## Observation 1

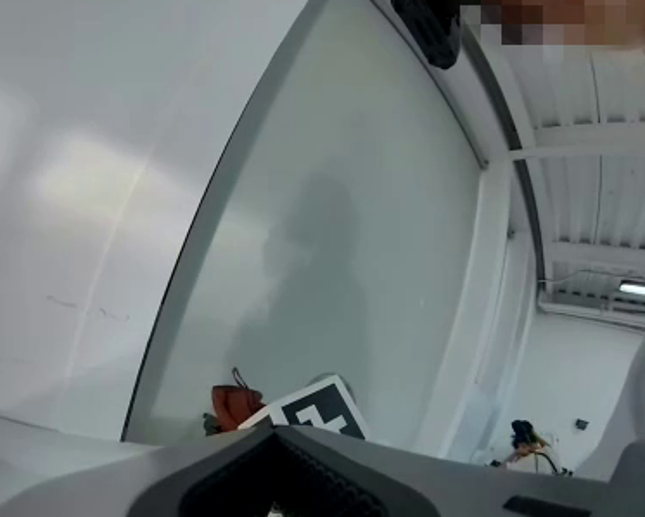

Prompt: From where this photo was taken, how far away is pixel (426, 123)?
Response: 1.244 metres.

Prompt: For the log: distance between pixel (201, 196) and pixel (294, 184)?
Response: 0.348 metres.

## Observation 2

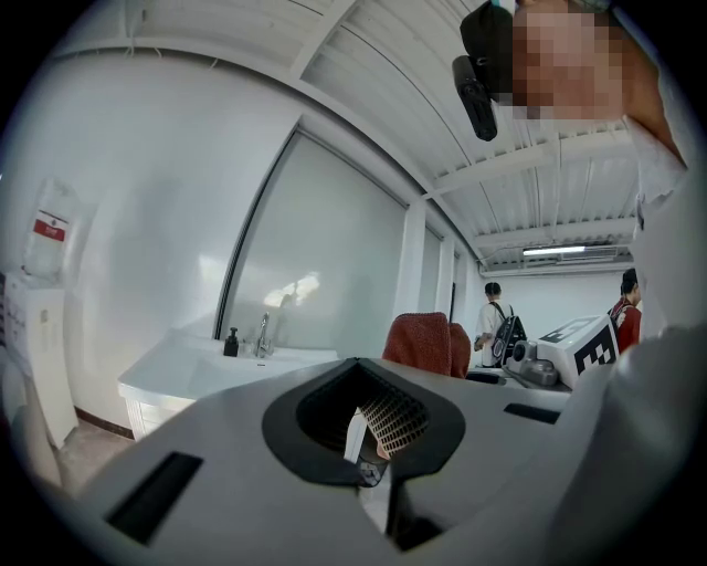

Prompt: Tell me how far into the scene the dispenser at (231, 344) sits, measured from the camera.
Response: 0.690 metres.

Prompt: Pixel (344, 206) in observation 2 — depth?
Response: 1.472 metres.

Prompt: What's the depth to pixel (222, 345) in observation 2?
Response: 0.718 metres.

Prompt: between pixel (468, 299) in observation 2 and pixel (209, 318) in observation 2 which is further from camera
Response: Pixel (468, 299) in observation 2.

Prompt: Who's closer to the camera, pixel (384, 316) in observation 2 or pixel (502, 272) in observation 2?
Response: Pixel (384, 316) in observation 2.

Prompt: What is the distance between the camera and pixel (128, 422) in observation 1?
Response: 0.377 metres.

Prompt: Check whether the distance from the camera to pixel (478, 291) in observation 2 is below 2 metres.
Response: No.

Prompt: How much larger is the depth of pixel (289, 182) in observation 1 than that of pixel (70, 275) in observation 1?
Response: 0.432 metres.

